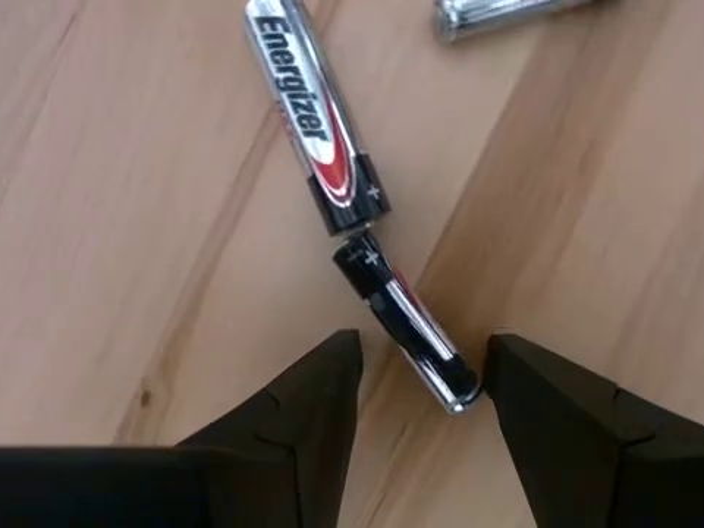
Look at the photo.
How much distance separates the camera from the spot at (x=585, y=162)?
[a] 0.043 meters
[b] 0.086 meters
b
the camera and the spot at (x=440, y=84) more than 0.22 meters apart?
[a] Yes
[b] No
b
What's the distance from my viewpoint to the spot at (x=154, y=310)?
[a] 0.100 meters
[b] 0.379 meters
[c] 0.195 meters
a
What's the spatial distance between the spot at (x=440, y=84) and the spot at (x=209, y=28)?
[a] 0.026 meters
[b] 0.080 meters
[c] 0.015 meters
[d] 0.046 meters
d
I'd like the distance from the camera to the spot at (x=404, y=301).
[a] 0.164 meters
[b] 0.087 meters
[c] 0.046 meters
b
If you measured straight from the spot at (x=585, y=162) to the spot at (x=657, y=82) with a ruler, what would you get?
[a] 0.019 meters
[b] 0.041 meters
a
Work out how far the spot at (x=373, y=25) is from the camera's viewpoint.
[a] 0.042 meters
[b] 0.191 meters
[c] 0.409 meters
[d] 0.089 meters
d
